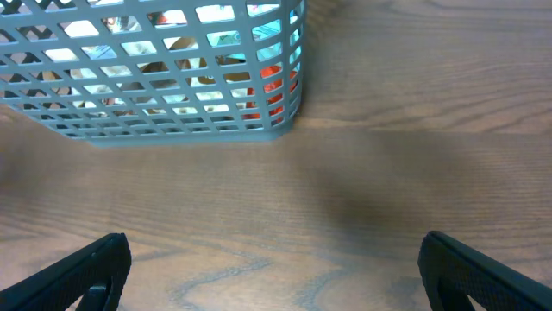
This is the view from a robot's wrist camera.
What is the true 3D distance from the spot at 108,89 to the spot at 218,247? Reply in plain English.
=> About 8.1 inches.
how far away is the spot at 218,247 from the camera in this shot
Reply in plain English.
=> The camera is 12.7 inches from the spot at 218,247.
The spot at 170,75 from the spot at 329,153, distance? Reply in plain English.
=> Just about 8.3 inches.
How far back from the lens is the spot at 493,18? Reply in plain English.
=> 17.5 inches.
